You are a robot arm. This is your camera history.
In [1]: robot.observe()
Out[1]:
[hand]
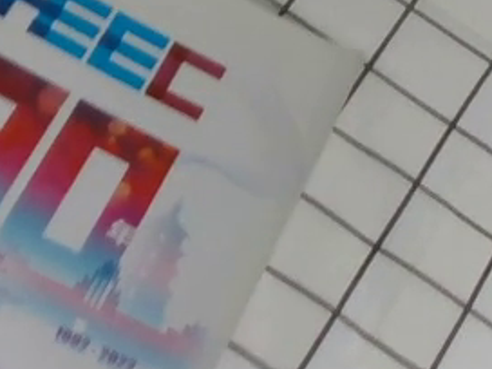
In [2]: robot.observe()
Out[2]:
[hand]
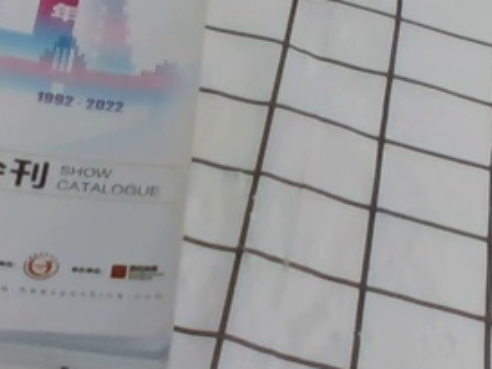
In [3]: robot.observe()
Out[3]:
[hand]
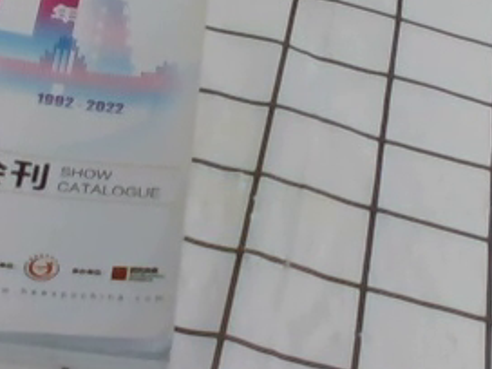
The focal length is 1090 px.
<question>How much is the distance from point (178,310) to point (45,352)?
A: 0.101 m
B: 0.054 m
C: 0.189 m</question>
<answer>B</answer>
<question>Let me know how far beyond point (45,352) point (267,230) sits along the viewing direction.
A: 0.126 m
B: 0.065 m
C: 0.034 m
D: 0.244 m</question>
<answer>B</answer>
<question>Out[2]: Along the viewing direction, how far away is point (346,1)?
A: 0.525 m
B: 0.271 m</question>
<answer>A</answer>
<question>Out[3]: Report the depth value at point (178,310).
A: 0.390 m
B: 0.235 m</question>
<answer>A</answer>
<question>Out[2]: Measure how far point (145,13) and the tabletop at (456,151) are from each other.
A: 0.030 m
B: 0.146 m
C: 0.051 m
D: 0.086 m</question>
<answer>B</answer>
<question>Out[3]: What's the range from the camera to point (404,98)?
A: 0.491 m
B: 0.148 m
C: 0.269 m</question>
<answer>A</answer>
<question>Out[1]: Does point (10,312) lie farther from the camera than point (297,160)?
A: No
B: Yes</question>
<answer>A</answer>
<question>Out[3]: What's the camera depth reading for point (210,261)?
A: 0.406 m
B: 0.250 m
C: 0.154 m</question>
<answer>A</answer>
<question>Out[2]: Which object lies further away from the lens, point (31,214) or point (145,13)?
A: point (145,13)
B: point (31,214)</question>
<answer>A</answer>
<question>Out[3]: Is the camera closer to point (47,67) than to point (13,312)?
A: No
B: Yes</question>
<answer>A</answer>
